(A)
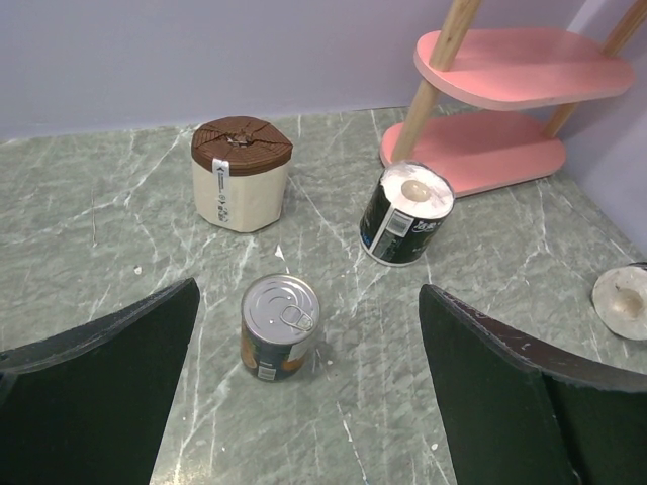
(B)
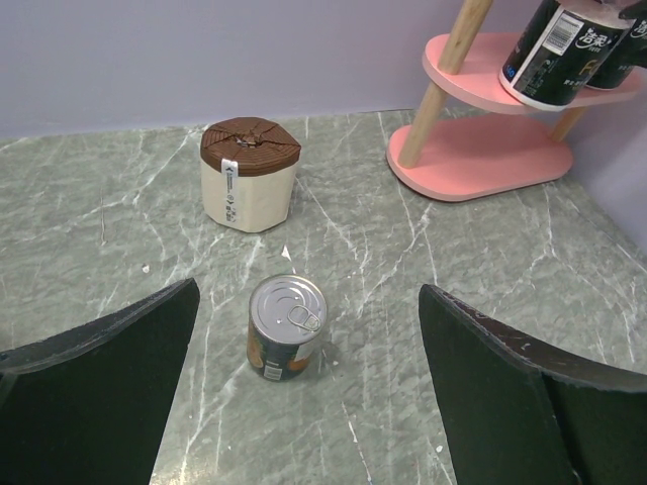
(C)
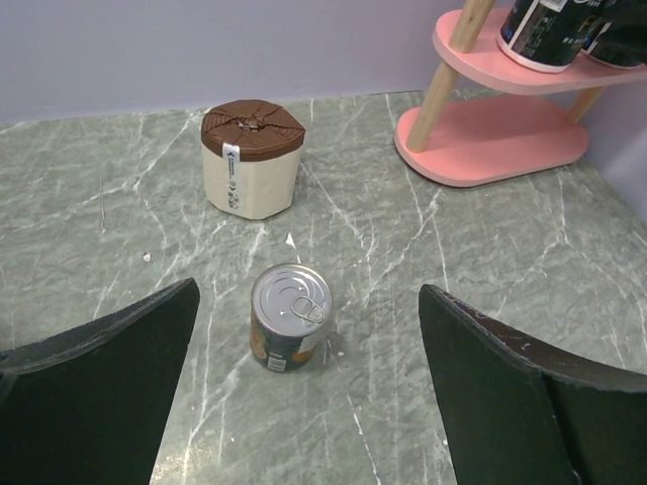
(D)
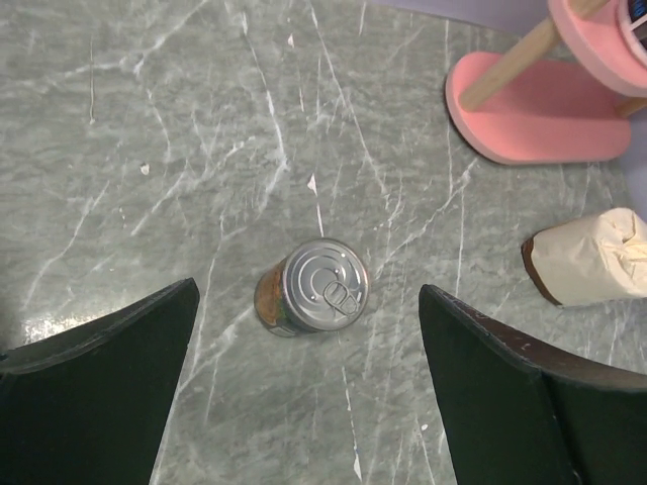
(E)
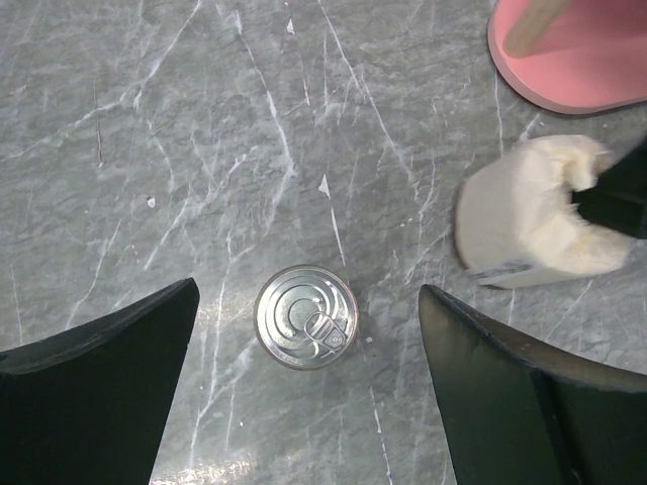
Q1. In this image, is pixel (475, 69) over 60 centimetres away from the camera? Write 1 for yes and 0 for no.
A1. 0

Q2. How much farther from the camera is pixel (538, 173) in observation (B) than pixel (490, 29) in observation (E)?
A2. 25.7 centimetres

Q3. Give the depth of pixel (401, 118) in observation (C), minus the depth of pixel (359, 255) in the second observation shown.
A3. 10.7 centimetres

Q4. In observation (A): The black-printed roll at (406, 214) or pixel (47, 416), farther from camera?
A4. the black-printed roll at (406, 214)

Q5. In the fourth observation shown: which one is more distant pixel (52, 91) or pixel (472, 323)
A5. pixel (52, 91)

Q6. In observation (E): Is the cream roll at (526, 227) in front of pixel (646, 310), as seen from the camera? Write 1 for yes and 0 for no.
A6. 1

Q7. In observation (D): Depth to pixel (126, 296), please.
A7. ~35.4 centimetres

